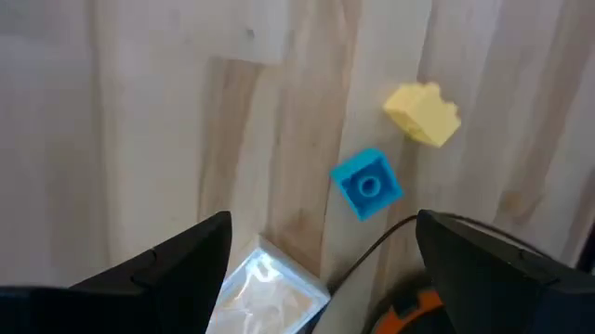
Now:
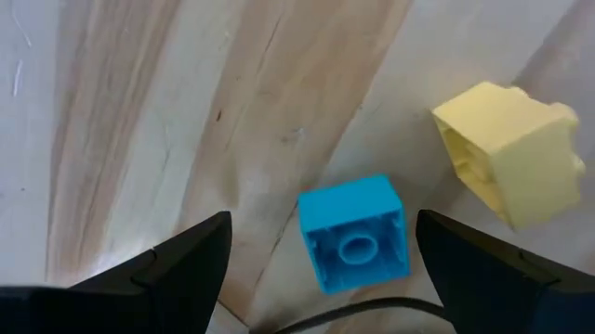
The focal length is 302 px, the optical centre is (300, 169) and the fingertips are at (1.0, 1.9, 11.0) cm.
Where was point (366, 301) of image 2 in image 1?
[393, 226]
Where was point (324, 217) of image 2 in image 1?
[346, 172]
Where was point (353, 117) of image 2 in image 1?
[343, 126]
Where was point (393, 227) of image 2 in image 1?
[383, 167]
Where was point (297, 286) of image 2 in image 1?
[346, 235]
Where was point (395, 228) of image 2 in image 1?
[384, 167]
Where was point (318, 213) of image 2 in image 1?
[343, 171]
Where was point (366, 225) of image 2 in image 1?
[369, 170]
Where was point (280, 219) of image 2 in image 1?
[323, 191]
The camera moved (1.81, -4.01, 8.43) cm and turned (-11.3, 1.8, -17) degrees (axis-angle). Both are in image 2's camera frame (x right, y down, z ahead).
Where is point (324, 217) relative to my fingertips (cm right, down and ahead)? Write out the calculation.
Match in image 1: (346, 172)
Lens distortion: small
Without the rotation = (346, 172) rotated by (11.3, -1.8, 17) degrees = (343, 125)
Parallax in y = 125 − 217 = -92 px
Pixels from centre = 125 − 169 = -44 px
Depth = (focal length × move down − pixels from centre × move ahead) ÷ parallax = (302 × (-4.01) − (-44) × 8.43) ÷ (-92) = (-1211.02 − (-370.92)) ÷ (-92) = -840.1 ÷ (-92) = 9.1 cm
Right of the camera = (x − centre x) × depth ÷ focal length = (324 − 300) × 9.1 ÷ 302 = 0.7 cm
Down from the camera = (y − centre y) × depth ÷ focal length = (217 − 169) × 9.1 ÷ 302 = 1.4 cm
From the fingertips = (right, down, depth) − fingertips = (0.7, 1.4, 9.1) − (1.0, 1.9, 11.0) = (-0.3, -0.5, -1.9) cm
Is that point where the fingertips would close? maybe
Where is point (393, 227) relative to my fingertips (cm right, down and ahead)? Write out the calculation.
Match in image 1: (383, 167)
Lens distortion: small
Without the rotation = (383, 167) rotated by (11.3, -1.8, 17) degrees = (380, 131)
Parallax in y = 131 − 227 = -96 px
Pixels from centre = 131 − 169 = -38 px
Depth = (focal length × move down − pixels from centre × move ahead) ÷ parallax = (302 × (-4.01) − (-38) × 8.43) ÷ (-96) = (-1211.02 − (-320.34)) ÷ (-96) = -890.68 ÷ (-96) = 9.3 cm
Right of the camera = (x − centre x) × depth ÷ focal length = (393 − 300) × 9.3 ÷ 302 = 2.9 cm
Down from the camera = (y − centre y) × depth ÷ focal length = (227 − 169) × 9.3 ÷ 302 = 1.8 cm
From the fingertips = (right, down, depth) − fingertips = (2.9, 1.8, 9.3) − (1.0, 1.9, 11.0) = (1.9, -0.1, -1.7) cm
Is that point where the fingertips would close? yes
